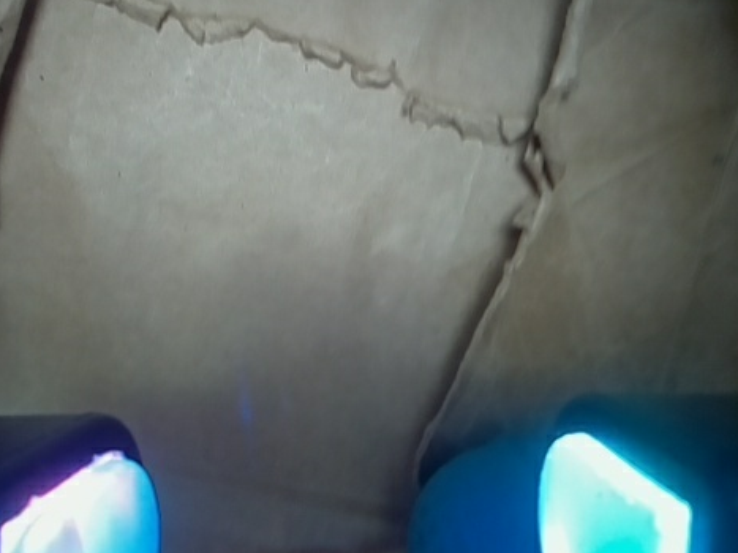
Next: the spot at (192,86) or the spot at (724,160), which is closer to the camera?
=> the spot at (192,86)
Next: the spot at (190,87) or the spot at (697,122), which is closer to the camera?
=> the spot at (190,87)
